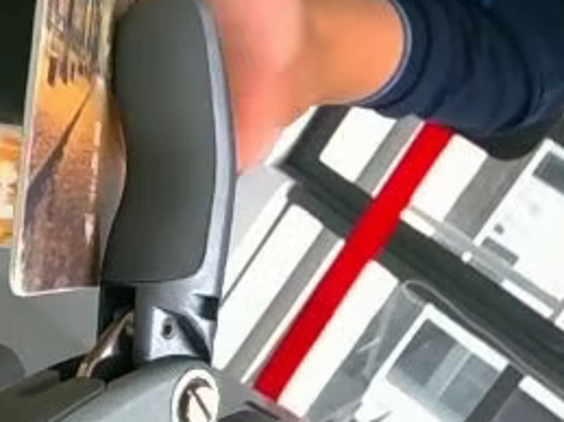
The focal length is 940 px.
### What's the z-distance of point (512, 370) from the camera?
10.9 feet

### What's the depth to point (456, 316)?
10.8 feet

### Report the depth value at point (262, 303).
12.2 feet

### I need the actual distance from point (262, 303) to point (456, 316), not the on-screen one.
2.5 feet

